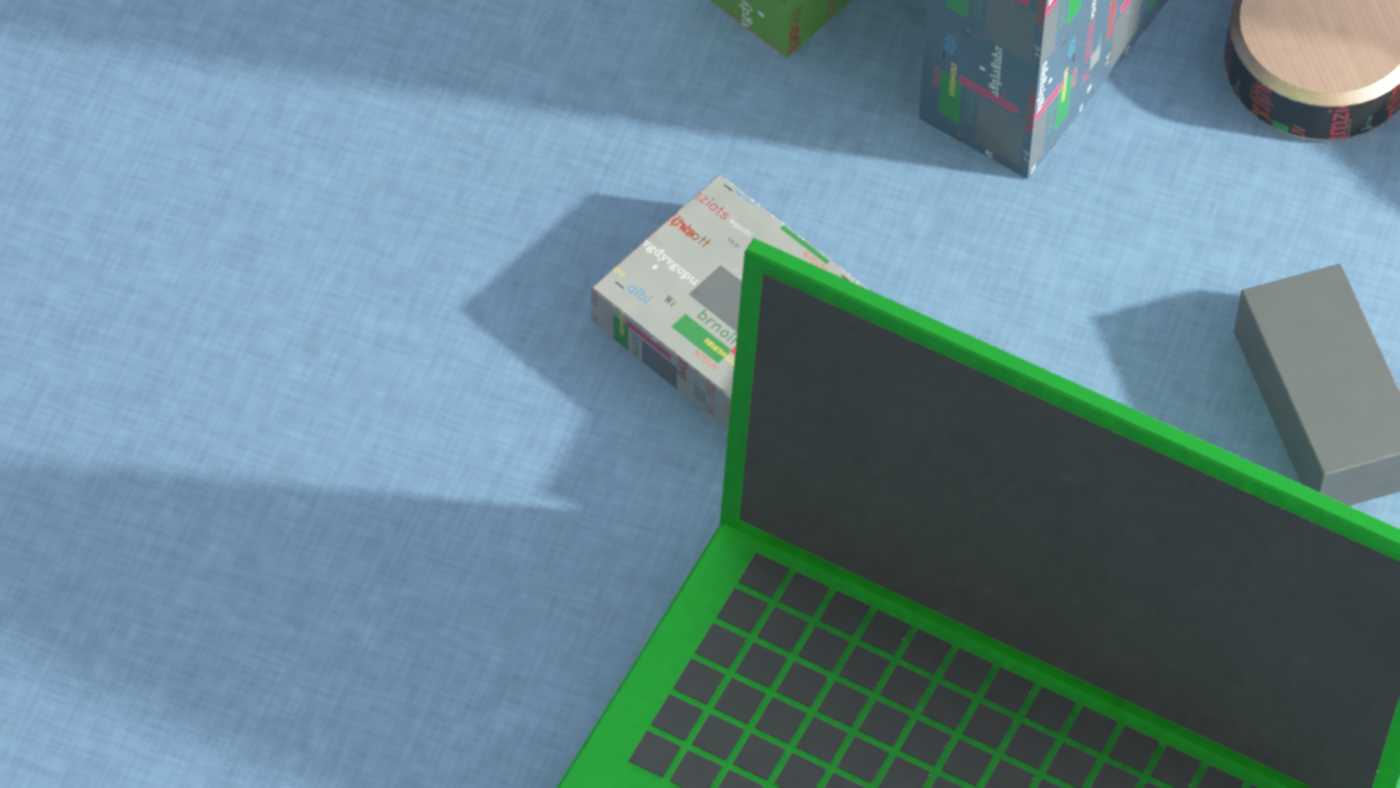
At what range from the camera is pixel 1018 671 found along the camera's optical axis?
2036mm

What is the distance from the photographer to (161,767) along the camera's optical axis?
202.4 centimetres

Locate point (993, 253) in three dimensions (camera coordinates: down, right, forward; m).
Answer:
(-0.061, 0.128, 2.158)

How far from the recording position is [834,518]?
202.8cm

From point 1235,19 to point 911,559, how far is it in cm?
32.1

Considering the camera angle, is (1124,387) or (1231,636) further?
(1124,387)

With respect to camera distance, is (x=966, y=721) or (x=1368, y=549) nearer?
(x=1368, y=549)

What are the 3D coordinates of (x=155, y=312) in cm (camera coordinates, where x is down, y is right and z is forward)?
(-3.5, -23.6, 214.0)

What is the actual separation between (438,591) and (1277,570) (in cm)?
37.1

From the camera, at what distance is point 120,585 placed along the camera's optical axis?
2069 mm

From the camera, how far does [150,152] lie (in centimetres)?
218.4

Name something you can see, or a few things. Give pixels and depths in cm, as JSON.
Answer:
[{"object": "block", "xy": [1324, 383], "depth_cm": 208.3}]

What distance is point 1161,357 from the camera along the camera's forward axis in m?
2.130

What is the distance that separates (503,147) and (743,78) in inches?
4.44

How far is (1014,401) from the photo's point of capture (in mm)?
1908

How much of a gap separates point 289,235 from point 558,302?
123 mm

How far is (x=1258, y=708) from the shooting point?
77.84 inches
